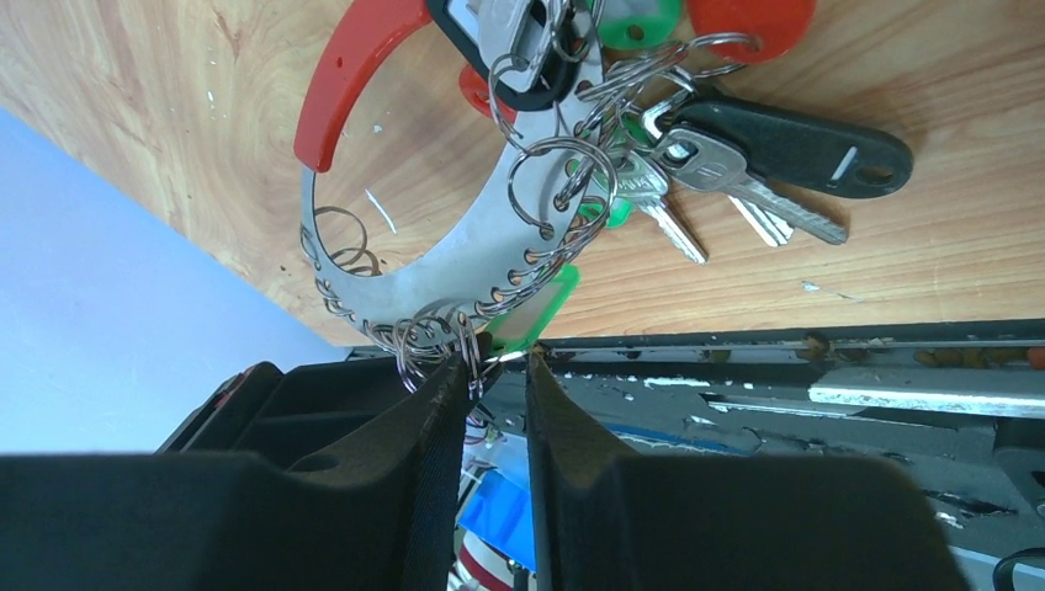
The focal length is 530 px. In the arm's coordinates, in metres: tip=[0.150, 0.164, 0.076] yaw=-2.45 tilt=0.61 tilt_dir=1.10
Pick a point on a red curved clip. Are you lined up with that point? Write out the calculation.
Red curved clip: pixel (378, 24)
Spot straight below the gripper: (532, 309)
Offset right in the image ≈ -0.066 m
Offset up in the image ≈ 0.052 m
Image right, in the arm's axes = (cos(yaw), sin(yaw)) = (cos(-2.45), sin(-2.45)) = (-0.770, -0.638)
Image up, in the arm's axes = (-sin(yaw), cos(yaw)) = (0.638, -0.770)
Move = offset right × image right + offset up × image up = -0.066 × (-0.770, -0.638) + 0.052 × (0.638, -0.770) = (0.084, 0.002) m
Target = tip + move = (0.150, 0.164) + (0.084, 0.002) = (0.234, 0.166) m
Length of the move = √(0.084² + 0.002²) = 0.084 m
Lined up (within 0.02 m)? 0.084 ≥ 0.02, so no
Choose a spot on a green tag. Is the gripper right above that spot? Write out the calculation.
Green tag: pixel (516, 329)
Spot straight below the gripper: (532, 309)
Offset right in the image ≈ -0.002 m
Offset up in the image ≈ -0.006 m
Image right, in the arm's axes = (cos(yaw), sin(yaw)) = (cos(-2.45), sin(-2.45)) = (-0.770, -0.638)
Image up, in the arm's axes = (-sin(yaw), cos(yaw)) = (0.638, -0.770)
Move = offset right × image right + offset up × image up = -0.002 × (-0.770, -0.638) + (-0.006) × (0.638, -0.770) = (-0.002, 0.006) m
Target = tip + move = (0.150, 0.164) + (-0.002, 0.006) = (0.148, 0.170) m
Length of the move = √((-0.002)² + 0.006²) = 0.006 m
Lined up (within 0.02 m)? 0.006 < 0.02, so yes
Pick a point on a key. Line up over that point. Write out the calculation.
Key: pixel (712, 169)
Spot straight below the gripper: (532, 309)
Offset right in the image ≈ 0.027 m
Offset up in the image ≈ 0.044 m
Image right, in the arm's axes = (cos(yaw), sin(yaw)) = (cos(-2.45), sin(-2.45)) = (-0.770, -0.638)
Image up, in the arm's axes = (-sin(yaw), cos(yaw)) = (0.638, -0.770)
Move = offset right × image right + offset up × image up = 0.027 × (-0.770, -0.638) + 0.044 × (0.638, -0.770) = (0.007, -0.051) m
Target = tip + move = (0.150, 0.164) + (0.007, -0.051) = (0.157, 0.113) m
Length of the move = √(0.007² + (-0.051)²) = 0.051 m
Lined up before the move (within 0.02 m)? 0.051 ≥ 0.02, so no
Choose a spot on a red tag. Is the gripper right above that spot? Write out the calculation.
Red tag: pixel (785, 25)
Spot straight below the gripper: (532, 309)
Offset right in the image ≈ 0.027 m
Offset up in the image ≈ 0.079 m
Image right, in the arm's axes = (cos(yaw), sin(yaw)) = (cos(-2.45), sin(-2.45)) = (-0.770, -0.638)
Image up, in the arm's axes = (-sin(yaw), cos(yaw)) = (0.638, -0.770)
Move = offset right × image right + offset up × image up = 0.027 × (-0.770, -0.638) + 0.079 × (0.638, -0.770) = (0.030, -0.078) m
Target = tip + move = (0.150, 0.164) + (0.030, -0.078) = (0.180, 0.086) m
Length of the move = √(0.030² + (-0.078)²) = 0.084 m
Lined up (within 0.02 m)? 0.084 ≥ 0.02, so no
